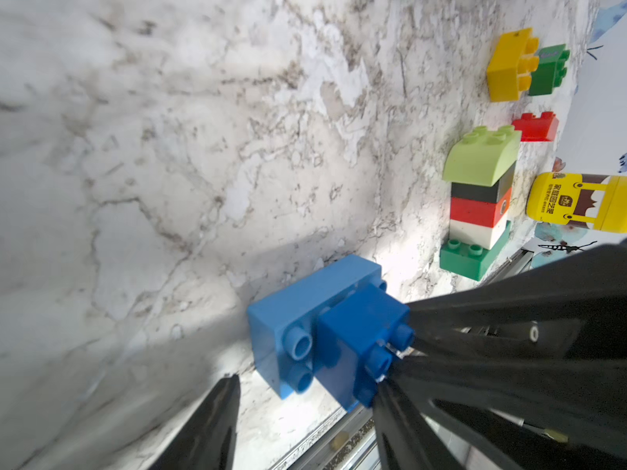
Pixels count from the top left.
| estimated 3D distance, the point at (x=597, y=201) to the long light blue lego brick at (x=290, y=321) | 50 cm |
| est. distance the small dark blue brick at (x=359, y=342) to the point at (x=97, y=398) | 8 cm |
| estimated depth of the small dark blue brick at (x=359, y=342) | 9 cm |
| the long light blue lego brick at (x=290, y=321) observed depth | 9 cm |
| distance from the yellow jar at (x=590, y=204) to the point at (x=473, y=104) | 33 cm |
